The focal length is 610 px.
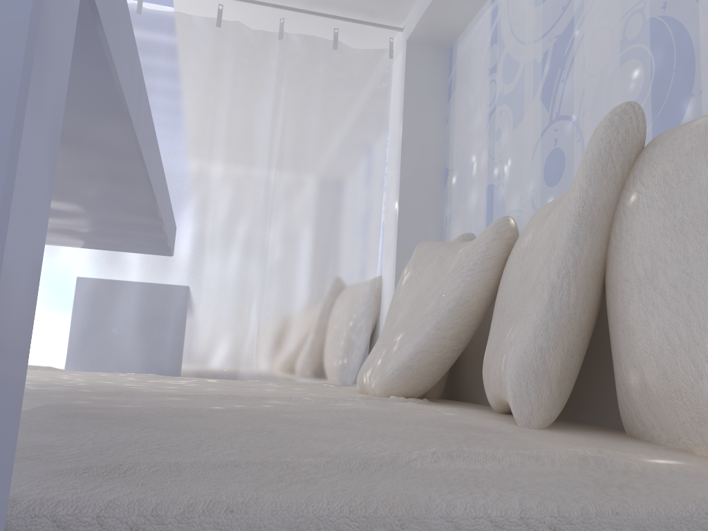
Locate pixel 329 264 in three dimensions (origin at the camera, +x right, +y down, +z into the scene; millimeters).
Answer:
(-100, -4, 2510)

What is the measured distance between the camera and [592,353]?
3.85 feet

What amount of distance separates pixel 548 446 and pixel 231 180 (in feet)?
6.48

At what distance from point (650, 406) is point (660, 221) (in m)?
0.24

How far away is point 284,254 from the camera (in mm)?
2484

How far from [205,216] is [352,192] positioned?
61 cm

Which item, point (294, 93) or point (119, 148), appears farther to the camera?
point (294, 93)

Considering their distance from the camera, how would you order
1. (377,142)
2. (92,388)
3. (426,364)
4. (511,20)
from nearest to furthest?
(92,388) < (426,364) < (511,20) < (377,142)

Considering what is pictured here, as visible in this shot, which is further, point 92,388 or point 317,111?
point 317,111

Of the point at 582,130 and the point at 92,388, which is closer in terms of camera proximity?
the point at 92,388

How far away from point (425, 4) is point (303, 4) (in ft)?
1.80

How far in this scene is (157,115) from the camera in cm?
244

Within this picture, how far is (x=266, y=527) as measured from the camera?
346 millimetres

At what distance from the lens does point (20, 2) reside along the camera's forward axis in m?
0.27

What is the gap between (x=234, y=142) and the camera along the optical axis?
249 centimetres

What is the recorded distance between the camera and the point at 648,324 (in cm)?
79

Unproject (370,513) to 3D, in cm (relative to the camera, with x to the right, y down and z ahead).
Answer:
(1, 15, 37)

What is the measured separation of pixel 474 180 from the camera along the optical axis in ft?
7.56

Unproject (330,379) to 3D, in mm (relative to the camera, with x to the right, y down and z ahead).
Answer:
(-94, 463, 2480)

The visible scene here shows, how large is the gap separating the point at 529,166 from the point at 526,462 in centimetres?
149

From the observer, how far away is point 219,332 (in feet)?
7.75

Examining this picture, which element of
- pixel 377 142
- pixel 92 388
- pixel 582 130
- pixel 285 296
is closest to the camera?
pixel 92 388

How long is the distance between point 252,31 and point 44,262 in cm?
126
